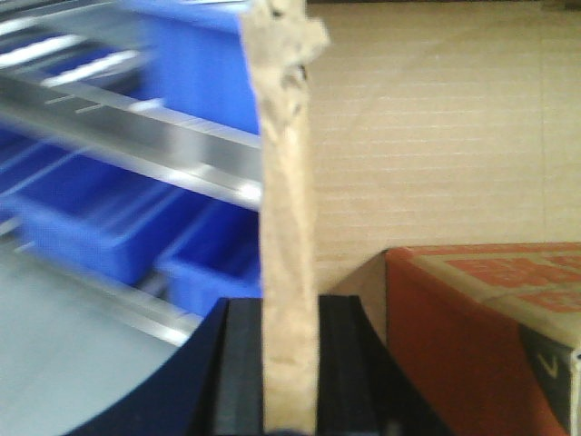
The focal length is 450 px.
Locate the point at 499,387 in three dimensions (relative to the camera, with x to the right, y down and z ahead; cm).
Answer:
(7.1, 6.2, 14.7)

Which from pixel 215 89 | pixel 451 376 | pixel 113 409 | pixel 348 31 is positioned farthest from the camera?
pixel 215 89

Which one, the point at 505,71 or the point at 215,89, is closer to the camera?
the point at 505,71

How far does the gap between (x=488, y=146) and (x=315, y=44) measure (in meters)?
0.227

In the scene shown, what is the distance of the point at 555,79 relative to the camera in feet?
0.864

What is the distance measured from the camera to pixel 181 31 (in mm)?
571

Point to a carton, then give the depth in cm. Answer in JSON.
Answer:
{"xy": [472, 344], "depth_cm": 16.0}

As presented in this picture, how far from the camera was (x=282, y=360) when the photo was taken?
0.077 metres

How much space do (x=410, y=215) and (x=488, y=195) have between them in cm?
4.8

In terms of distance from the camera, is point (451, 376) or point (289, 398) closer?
point (289, 398)

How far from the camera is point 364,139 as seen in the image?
0.850 ft

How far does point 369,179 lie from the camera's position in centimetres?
26.0

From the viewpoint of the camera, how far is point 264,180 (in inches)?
2.80

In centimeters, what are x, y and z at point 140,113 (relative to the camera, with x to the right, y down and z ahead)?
(-20.1, -12.1, 65.4)

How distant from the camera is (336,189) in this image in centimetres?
25.9

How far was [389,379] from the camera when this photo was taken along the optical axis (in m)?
0.078

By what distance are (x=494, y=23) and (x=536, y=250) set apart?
13.0cm

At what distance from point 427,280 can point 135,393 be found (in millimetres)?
159
